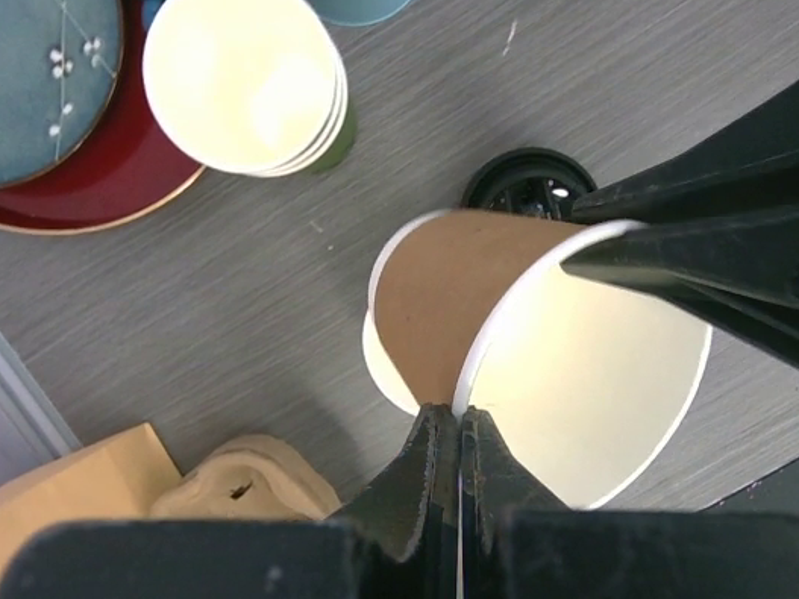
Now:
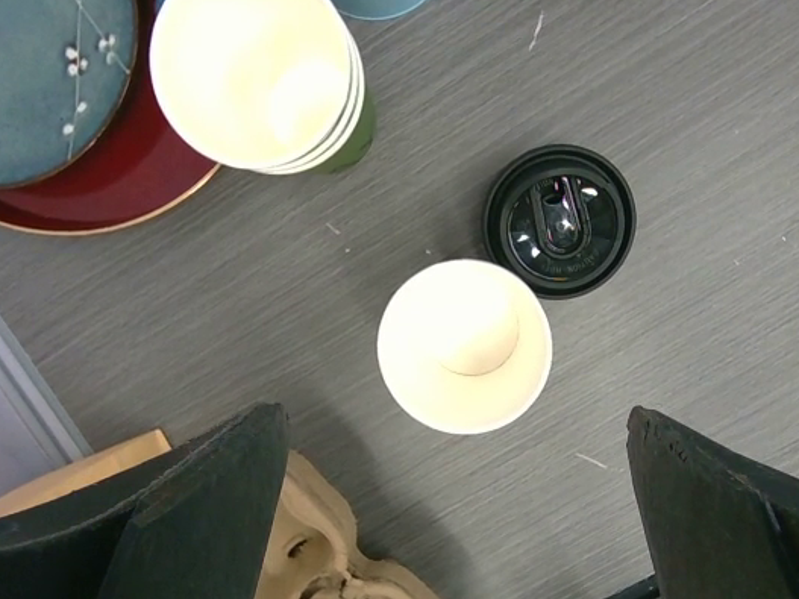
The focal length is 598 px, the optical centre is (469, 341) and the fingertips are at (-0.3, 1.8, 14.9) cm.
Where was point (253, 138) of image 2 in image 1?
[241, 143]
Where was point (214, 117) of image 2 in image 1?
[204, 123]
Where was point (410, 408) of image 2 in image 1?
[394, 397]
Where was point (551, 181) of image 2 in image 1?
[524, 182]
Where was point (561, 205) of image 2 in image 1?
[534, 205]
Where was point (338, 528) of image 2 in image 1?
[326, 513]
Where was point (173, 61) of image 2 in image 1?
[167, 69]
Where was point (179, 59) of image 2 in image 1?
[172, 68]
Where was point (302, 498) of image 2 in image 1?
[291, 485]
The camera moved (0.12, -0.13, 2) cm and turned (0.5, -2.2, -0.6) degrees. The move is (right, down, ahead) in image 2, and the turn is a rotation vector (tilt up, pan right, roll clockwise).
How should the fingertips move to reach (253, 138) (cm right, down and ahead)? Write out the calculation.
Same point in image 1: (241, 143)
Lens distortion: small, but the point shifts too little to triangulate reliably
Depth ~ 30.1 cm
Right of the camera ~ -11.0 cm
Down from the camera ~ -10.3 cm
From the fingertips = (right, down, depth) - fingertips = (-11.0, -10.3, 30.1) - (-0.3, 1.8, 14.9) = (-10.7, -12.1, 15.2) cm
Between the fingers? no
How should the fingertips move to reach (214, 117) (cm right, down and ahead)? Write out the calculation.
Same point in image 1: (204, 123)
Lens distortion: small
Without the rotation = (204, 123) rotated by (-0.5, 2.2, 0.6) degrees = (234, 130)
Disparity in x = 234 - 214 = 20 px
Pixels from centre = 234 - 469 = -235 px
Depth = (focal length * move right - pixels from centre * move ahead) / disparity = (598 * 0.12 - (-235) * 2) / 20 = (71.76 - (-470)) / 20 = 541.76 / 20 = 27.1 cm
Right of the camera ~ -11.7 cm
Down from the camera ~ -10.3 cm
From the fingertips = (right, down, depth) - fingertips = (-11.7, -10.3, 27.1) - (-0.3, 1.8, 14.9) = (-11.4, -12.1, 12.2) cm
Between the fingers? no
